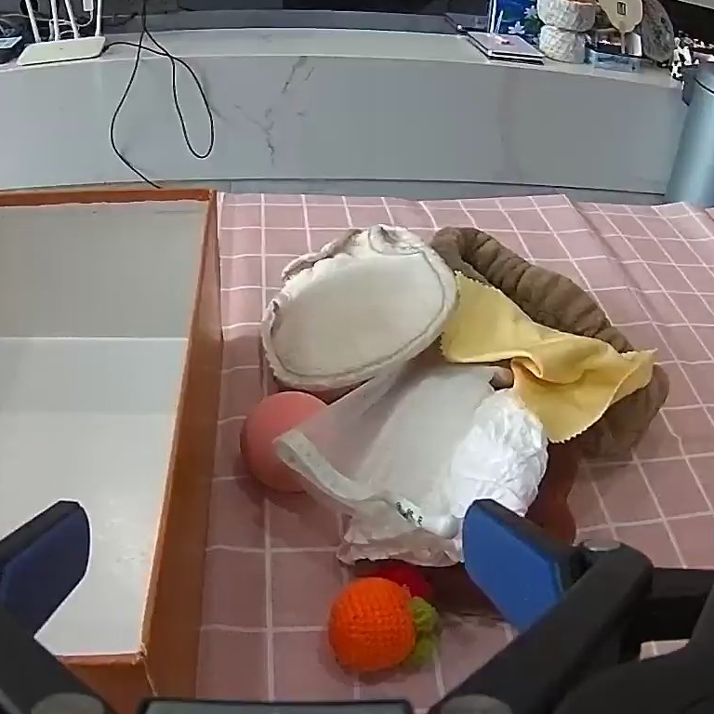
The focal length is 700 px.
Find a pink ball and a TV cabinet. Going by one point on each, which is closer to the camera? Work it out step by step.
Pink ball: pixel (277, 442), depth: about 32.9 cm
TV cabinet: pixel (334, 112), depth: about 149.9 cm
Comparison: 32.9 < 149.9
Answer: pink ball
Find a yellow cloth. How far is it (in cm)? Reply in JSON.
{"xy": [561, 367], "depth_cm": 34.4}
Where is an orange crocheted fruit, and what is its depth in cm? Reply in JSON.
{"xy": [370, 623], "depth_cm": 28.0}
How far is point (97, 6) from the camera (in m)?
1.492
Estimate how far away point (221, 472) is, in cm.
39.0
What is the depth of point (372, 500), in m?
0.300
